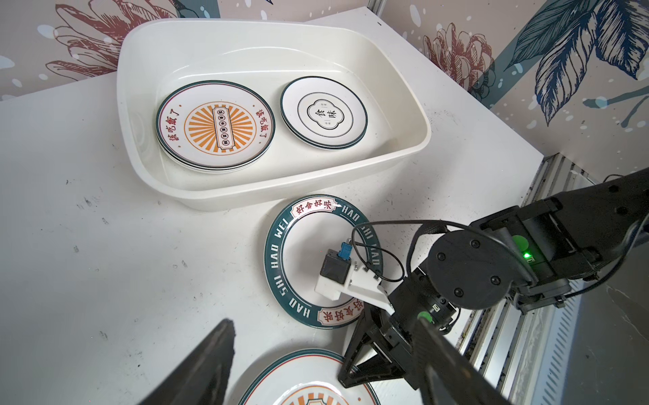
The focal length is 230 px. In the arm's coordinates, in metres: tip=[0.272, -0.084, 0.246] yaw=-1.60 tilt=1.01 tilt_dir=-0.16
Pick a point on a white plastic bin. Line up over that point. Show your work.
White plastic bin: pixel (267, 192)
Where the gripper would land: (281, 338)
Error right in the image ≈ -0.037 m
Error up in the image ≈ 0.156 m
Image right, in the arm's axes = (cos(yaw), sin(yaw)) = (cos(-1.60), sin(-1.60)) = (-0.029, -1.000)
Image up, in the arm's axes = (-sin(yaw), cos(yaw)) = (1.000, -0.029)
Move = error right × image right + error up × image up = -0.037 × (-0.029, -1.000) + 0.156 × (1.000, -0.029) = (0.157, 0.032) m
Target = tip + move = (0.272, -0.084) + (0.157, 0.032) = (0.429, -0.052) m
Distance to move = √(0.157² + 0.032²) = 0.160 m
Already lined up (within 0.02 m)? 0.160 ≥ 0.02, so no
